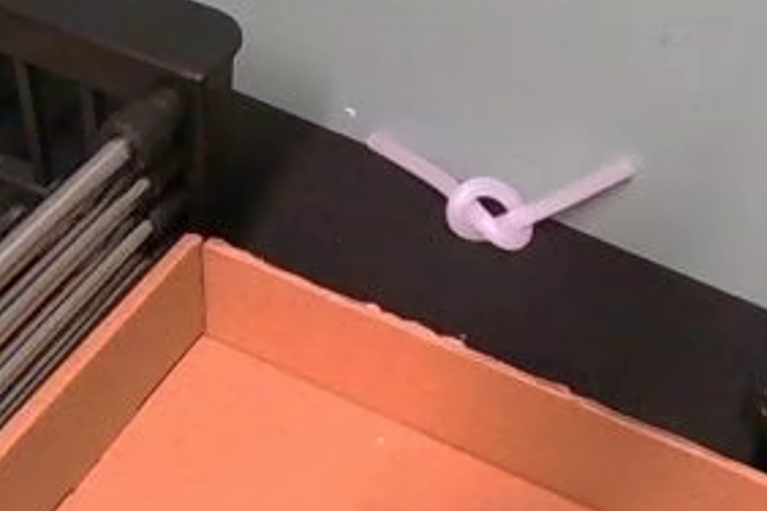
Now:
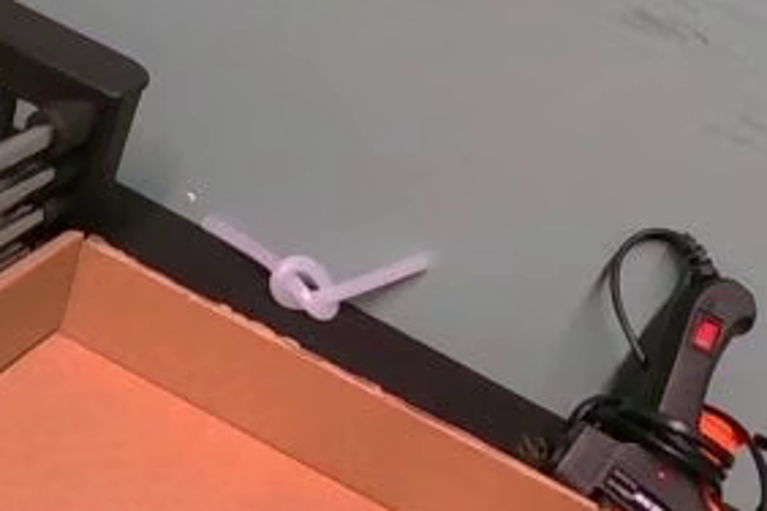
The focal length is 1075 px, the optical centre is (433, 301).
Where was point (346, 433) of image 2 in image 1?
[537, 436]
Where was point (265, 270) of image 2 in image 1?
[441, 196]
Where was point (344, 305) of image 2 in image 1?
[539, 227]
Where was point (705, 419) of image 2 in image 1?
out of view
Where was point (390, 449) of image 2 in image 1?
[591, 454]
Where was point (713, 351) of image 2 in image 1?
out of view
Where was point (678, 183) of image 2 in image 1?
out of view
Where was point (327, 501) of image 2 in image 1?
out of view
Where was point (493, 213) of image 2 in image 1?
[707, 104]
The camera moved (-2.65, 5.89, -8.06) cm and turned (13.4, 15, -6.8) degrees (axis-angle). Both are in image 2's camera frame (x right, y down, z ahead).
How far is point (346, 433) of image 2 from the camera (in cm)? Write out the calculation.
Same point in image 1: (537, 436)
Lens distortion: small
Without the rotation = (537, 436) rotated by (-13.4, -15, 6.8) degrees = (217, 703)
Parallax in y = 703 − 433 = 270 px
Pixels from centre = 703 − 301 = 402 px
Depth = (focal length × move down − pixels from centre × move ahead) / parallax = (1075 × 5.89 − 402 × (-8.06)) / 270 = (6331.75 − (-3240.12)) / 270 = 9571.87 / 270 = 35.5 cm
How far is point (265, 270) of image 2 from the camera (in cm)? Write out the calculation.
Same point in image 1: (441, 196)
Lens distortion: small
Without the rotation = (441, 196) rotated by (-13.4, -15, 6.8) degrees = (150, 435)
Parallax in y = 435 − 270 = 165 px
Pixels from centre = 435 − 301 = 134 px
Depth = (focal length × move down − pixels from centre × move ahead) / parallax = (1075 × 5.89 − 134 × (-8.06)) / 165 = (6331.75 − (-1080.04)) / 165 = 7411.79 / 165 = 44.9 cm
